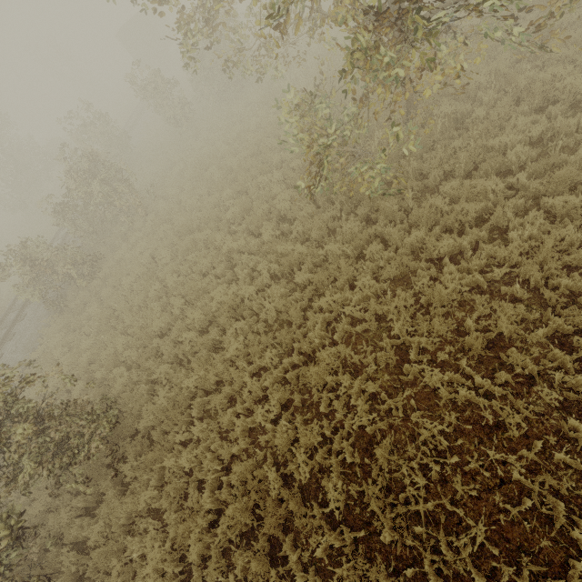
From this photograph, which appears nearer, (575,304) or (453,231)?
(575,304)

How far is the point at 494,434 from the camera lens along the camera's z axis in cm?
459

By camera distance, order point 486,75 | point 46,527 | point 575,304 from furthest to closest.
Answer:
point 486,75 > point 46,527 > point 575,304

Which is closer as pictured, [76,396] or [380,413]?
[380,413]

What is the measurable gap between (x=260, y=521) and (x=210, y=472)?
155 cm

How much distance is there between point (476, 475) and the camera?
14.5 ft

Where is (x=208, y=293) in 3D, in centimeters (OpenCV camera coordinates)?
(-275, 8, 971)

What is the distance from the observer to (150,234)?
44.2 feet

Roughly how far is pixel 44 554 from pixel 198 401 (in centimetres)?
526

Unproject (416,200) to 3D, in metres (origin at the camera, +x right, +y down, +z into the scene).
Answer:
(3.36, -2.41, 7.77)

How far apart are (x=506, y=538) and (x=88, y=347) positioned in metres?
12.5

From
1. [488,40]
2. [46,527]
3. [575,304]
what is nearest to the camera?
[575,304]

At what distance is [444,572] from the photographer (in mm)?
3898

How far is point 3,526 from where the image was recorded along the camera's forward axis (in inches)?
196

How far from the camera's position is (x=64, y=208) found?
13.6 metres

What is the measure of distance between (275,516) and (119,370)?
6.49 m

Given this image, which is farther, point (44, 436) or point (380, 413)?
point (44, 436)

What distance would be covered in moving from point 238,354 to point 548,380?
608 centimetres

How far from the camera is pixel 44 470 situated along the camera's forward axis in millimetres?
5617

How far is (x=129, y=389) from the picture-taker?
8758 mm

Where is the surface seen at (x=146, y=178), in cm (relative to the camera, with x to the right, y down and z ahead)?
(-872, -680, 1761)
